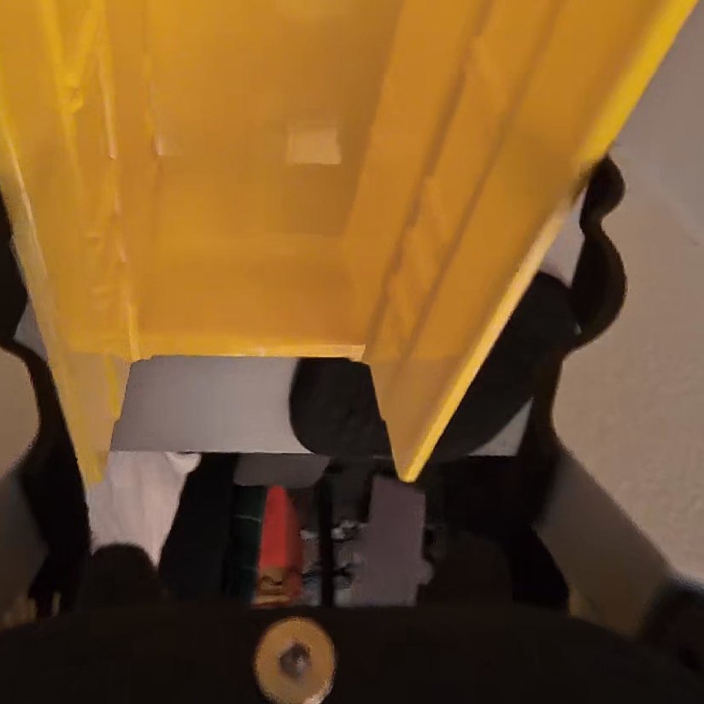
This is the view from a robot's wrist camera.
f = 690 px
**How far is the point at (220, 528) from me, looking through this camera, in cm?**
About 89.6 cm.

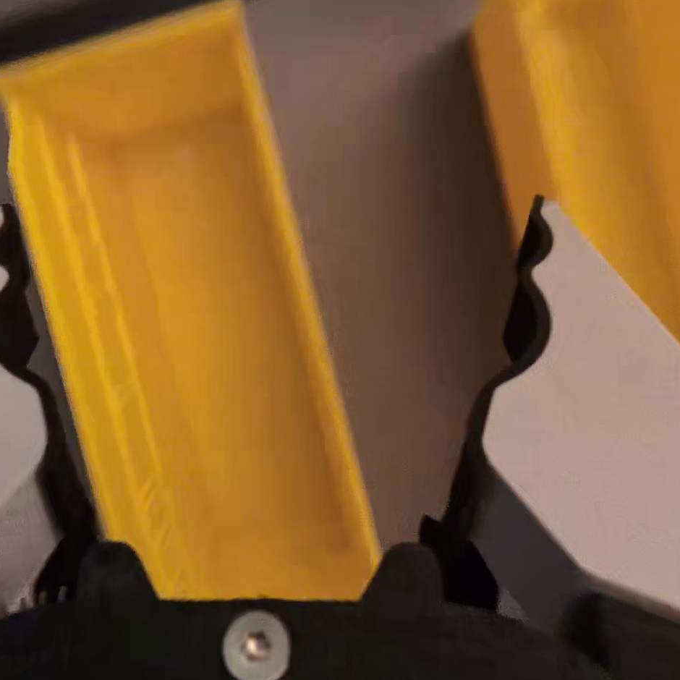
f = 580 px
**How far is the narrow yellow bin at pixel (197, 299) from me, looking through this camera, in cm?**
About 32.9 cm.

